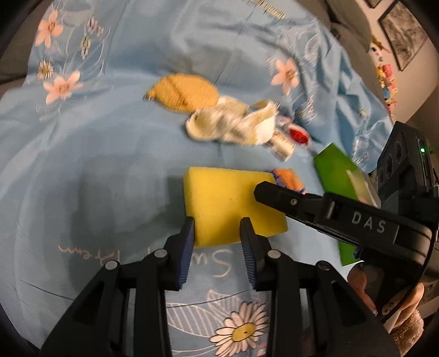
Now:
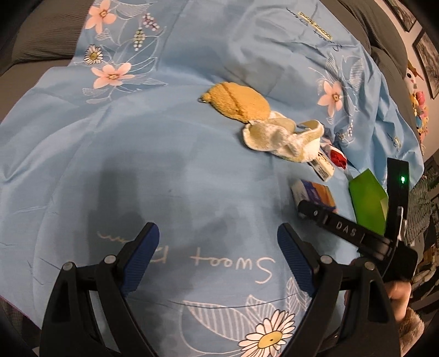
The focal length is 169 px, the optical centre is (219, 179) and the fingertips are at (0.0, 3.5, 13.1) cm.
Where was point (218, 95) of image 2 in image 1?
[162, 89]
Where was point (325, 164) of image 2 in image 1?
[283, 144]
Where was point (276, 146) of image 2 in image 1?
[222, 132]
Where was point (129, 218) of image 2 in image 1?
[84, 229]
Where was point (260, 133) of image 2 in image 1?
[205, 121]
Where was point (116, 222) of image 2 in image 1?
[74, 235]
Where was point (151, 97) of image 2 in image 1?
[97, 103]
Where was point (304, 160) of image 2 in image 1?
[257, 143]
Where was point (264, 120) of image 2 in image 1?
[211, 108]
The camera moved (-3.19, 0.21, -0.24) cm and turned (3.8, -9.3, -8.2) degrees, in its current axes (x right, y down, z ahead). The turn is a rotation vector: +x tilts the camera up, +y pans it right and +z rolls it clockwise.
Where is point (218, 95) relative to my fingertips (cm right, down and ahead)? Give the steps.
Same point in image 1: (162, 89)
Lens distortion: too large to triangulate
Estimated depth ≈ 27.4 cm
Right of the camera ≈ -0.2 cm
Down from the camera ≈ -14.9 cm
Offset = (right, down, depth) − fingertips = (-0.2, -14.9, 27.4) − (0.0, 3.5, 13.1) = (-0.2, -18.4, 14.3) cm
If I closed now, would that point be between the fingertips? no
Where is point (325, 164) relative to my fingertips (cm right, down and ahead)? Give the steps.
Same point in image 1: (283, 144)
Lens distortion: too large to triangulate
Estimated depth ≈ 27.7 cm
Right of the camera ≈ 20.3 cm
Down from the camera ≈ -2.8 cm
Offset = (right, down, depth) − fingertips = (20.3, -2.8, 27.7) − (0.0, 3.5, 13.1) = (20.3, -6.3, 14.6) cm
If I closed now, would that point be between the fingertips? no
